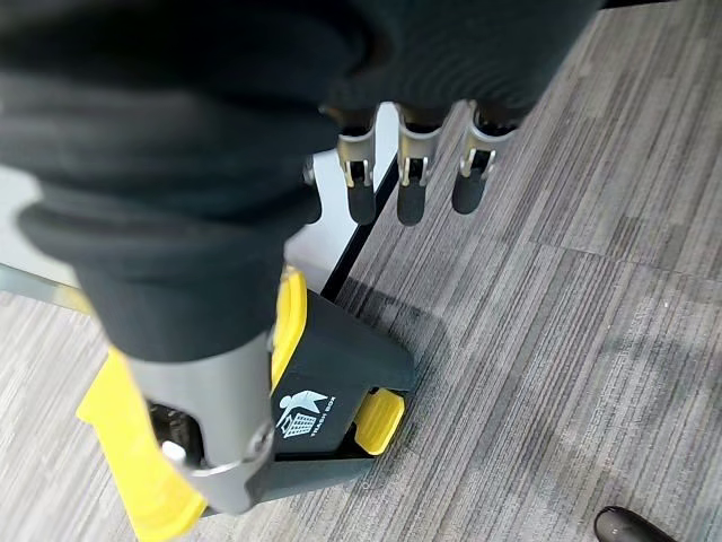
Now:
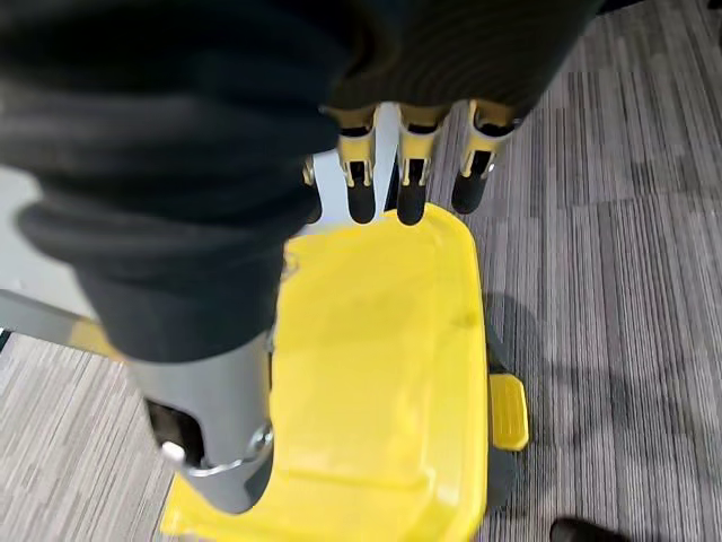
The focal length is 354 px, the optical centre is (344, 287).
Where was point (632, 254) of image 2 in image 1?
[566, 317]
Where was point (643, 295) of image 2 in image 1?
[553, 361]
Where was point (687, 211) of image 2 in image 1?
[643, 293]
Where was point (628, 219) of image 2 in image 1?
[584, 278]
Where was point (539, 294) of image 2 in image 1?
[469, 324]
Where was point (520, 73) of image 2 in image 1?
on the gripper
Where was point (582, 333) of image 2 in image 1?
[485, 374]
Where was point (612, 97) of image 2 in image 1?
[649, 123]
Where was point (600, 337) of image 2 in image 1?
[498, 383]
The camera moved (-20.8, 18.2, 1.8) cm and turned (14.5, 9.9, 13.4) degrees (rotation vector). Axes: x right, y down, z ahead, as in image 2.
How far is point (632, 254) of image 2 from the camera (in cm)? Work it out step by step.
Match in image 1: (566, 317)
Lens distortion: small
With the camera's turn undone = (566, 317) rotated by (-14.5, -9.9, -13.4) degrees = (505, 360)
Parallax in x = 505 - 632 = -127 px
Pixels from centre = 505 - 344 = 161 px
Depth = (focal length × move right - pixels from centre × move ahead) / parallax = (354 × (-20.8) - 161 × 1.8) / (-127) = (-7363.2 - 289.8) / (-127) = -7653 / (-127) = 60.3 cm
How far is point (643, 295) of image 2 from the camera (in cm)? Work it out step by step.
Match in image 1: (553, 361)
Lens distortion: small
With the camera's turn undone = (553, 361) rotated by (-14.5, -9.9, -13.4) degrees = (510, 405)
Parallax in x = 510 - 643 = -133 px
Pixels from centre = 510 - 344 = 166 px
Depth = (focal length × move right - pixels from centre × move ahead) / parallax = (354 × (-20.8) - 166 × 1.8) / (-133) = (-7363.2 - 298.8) / (-133) = -7662 / (-133) = 57.6 cm
